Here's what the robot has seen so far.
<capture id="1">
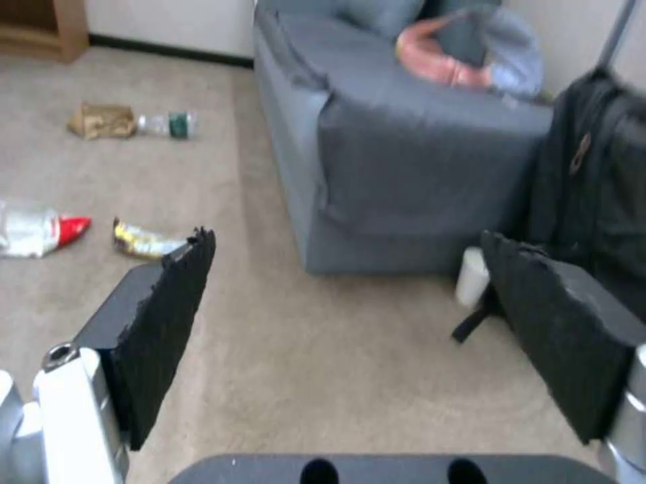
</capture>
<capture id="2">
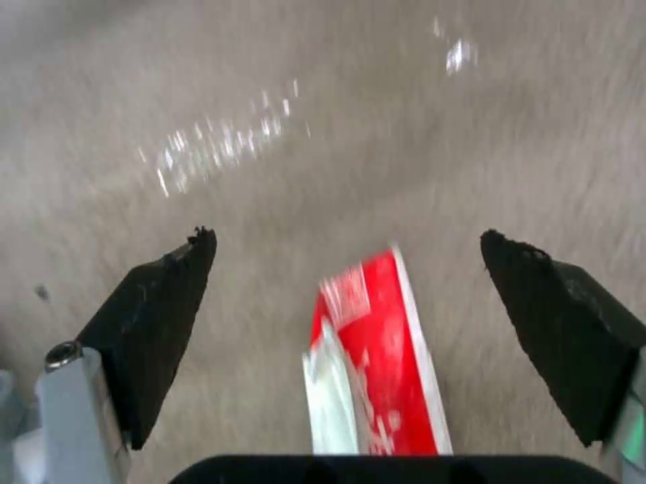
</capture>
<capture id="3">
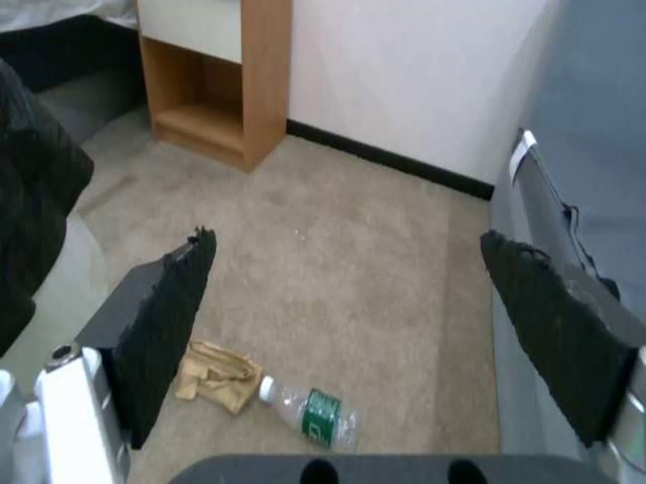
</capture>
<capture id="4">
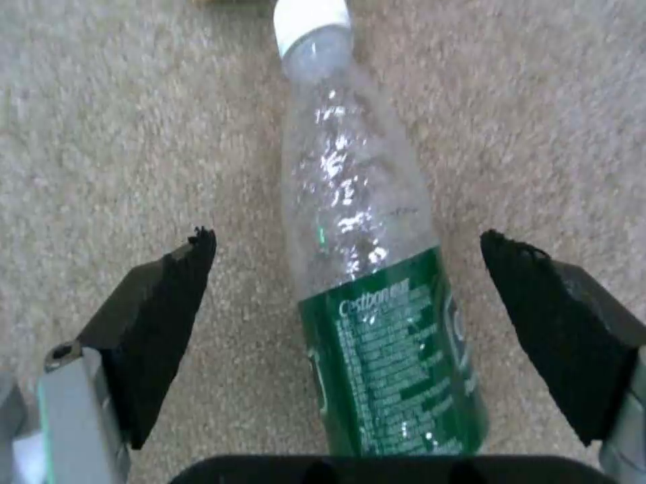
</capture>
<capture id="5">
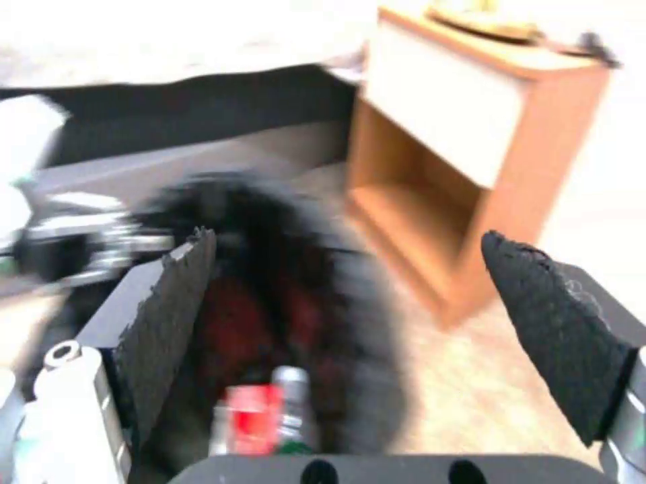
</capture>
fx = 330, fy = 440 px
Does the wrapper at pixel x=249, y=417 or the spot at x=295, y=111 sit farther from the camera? The spot at x=295, y=111
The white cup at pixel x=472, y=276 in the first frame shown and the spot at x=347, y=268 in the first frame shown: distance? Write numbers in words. Two hundred seventy-six millimetres
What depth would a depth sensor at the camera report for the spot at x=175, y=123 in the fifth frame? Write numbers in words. Six hundred ninety-eight millimetres
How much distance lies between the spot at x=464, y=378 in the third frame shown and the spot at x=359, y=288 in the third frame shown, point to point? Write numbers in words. Two hundred eighty-three millimetres
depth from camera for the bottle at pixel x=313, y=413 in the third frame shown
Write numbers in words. Five hundred forty-five millimetres
